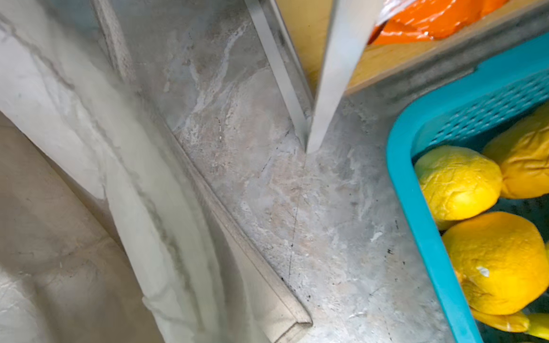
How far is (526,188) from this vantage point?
0.860ft

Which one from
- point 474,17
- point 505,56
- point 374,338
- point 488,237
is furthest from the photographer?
point 374,338

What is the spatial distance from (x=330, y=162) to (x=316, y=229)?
0.198ft

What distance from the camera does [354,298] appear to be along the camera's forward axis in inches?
12.09

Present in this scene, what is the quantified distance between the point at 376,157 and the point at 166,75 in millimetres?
222

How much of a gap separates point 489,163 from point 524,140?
0.098ft

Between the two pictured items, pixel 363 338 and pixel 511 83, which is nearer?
pixel 511 83

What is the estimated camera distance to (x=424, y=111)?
203mm

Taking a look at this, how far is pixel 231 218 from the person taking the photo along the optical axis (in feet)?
1.059

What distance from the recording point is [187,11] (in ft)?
1.093

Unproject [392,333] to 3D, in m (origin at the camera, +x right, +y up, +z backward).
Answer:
(0.104, -0.138, -0.303)

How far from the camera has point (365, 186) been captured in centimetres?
31.1

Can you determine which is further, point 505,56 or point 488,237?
point 488,237

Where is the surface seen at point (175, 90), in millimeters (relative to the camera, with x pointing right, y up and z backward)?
(-106, 79, -330)

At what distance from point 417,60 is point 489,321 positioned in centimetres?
20.9

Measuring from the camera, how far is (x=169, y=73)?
13.00 inches

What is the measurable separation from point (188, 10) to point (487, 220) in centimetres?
31.5

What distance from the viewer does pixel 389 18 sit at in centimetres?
14.2

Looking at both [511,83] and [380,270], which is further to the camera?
[380,270]

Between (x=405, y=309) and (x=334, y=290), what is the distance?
0.061m

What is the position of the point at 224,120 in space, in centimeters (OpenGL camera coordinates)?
(-5.4, 4.8, -32.7)

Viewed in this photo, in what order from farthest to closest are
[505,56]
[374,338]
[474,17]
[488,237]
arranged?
[374,338], [488,237], [505,56], [474,17]

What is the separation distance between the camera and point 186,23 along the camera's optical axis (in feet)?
1.091
